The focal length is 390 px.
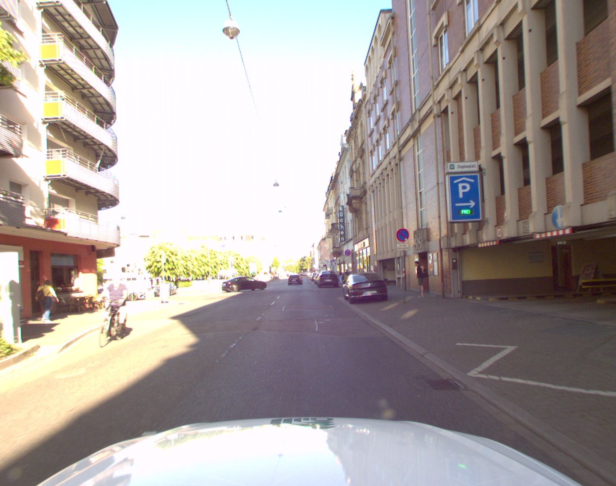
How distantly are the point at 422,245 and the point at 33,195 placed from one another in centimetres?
1893

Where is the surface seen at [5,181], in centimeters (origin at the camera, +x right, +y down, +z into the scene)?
(-1292, -256, 1636)

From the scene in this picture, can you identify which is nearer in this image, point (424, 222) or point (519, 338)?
point (519, 338)

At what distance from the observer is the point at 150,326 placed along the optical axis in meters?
13.4

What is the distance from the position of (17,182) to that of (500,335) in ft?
65.2

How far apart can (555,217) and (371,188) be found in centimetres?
2359

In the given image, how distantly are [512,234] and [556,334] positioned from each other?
4.63m

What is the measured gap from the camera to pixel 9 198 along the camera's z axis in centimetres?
1479

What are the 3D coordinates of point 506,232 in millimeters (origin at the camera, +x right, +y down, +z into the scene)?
(5884, -284, 11787)

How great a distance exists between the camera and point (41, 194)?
18.6 meters

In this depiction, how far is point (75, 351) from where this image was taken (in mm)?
9035

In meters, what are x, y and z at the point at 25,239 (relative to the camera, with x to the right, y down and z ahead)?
(-12.97, -0.12, 17.48)

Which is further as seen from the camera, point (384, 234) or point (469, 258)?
point (384, 234)

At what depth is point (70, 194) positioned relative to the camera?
21.0m

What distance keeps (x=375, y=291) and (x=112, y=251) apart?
17874mm

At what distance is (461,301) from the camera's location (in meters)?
15.2

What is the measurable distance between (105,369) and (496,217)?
476 inches

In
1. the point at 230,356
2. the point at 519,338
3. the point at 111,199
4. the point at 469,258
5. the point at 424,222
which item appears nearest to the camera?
the point at 230,356

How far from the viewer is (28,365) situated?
7.59 m

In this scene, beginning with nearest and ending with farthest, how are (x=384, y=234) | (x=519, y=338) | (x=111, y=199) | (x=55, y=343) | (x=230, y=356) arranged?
(x=230, y=356), (x=519, y=338), (x=55, y=343), (x=111, y=199), (x=384, y=234)

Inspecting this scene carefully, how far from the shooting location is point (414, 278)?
72.7ft

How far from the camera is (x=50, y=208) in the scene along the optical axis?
64.6ft

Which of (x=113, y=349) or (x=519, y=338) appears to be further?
(x=113, y=349)
